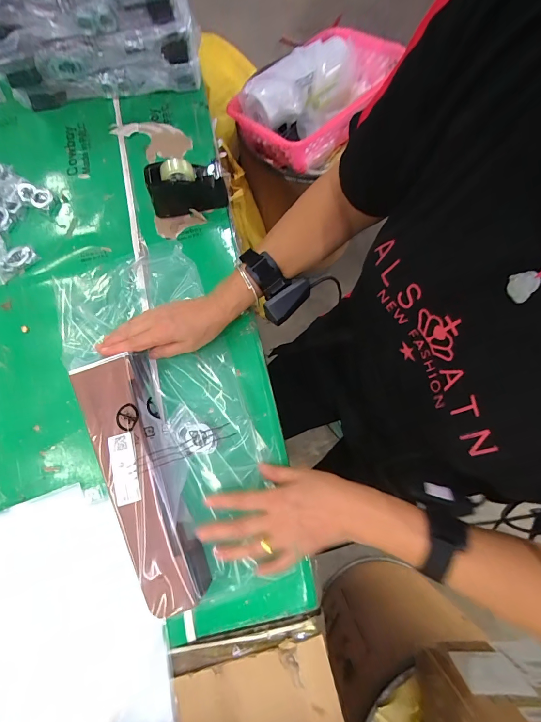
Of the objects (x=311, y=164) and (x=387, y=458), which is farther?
(x=311, y=164)

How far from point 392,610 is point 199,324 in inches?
26.36

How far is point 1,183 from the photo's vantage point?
0.512 meters

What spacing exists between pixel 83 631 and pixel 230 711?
0.191 meters

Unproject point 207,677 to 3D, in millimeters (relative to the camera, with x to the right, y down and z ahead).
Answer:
(-71, 354, 370)

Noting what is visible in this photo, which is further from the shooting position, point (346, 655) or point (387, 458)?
point (346, 655)

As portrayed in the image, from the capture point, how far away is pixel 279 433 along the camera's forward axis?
1.473ft

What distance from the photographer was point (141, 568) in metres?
0.359

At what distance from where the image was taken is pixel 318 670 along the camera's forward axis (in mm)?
378

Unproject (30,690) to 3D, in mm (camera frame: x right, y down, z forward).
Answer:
(-269, 369, 367)

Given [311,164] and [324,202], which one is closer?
[324,202]

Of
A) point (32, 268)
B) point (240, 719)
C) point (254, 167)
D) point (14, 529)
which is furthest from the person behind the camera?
point (254, 167)

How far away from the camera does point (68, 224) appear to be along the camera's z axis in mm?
516

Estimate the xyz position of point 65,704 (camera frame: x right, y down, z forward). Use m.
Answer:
(-0.227, 0.378, 0.361)

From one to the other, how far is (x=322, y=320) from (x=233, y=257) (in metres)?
0.194

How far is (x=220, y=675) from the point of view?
371 millimetres

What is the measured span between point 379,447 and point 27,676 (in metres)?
0.501

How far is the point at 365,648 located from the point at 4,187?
99.9 centimetres

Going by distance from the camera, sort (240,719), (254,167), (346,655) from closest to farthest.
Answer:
(240,719) → (346,655) → (254,167)

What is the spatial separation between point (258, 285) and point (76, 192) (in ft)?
1.164

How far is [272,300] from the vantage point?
0.434 metres

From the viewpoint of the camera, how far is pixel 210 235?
508 mm

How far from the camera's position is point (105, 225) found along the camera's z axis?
51.5 centimetres
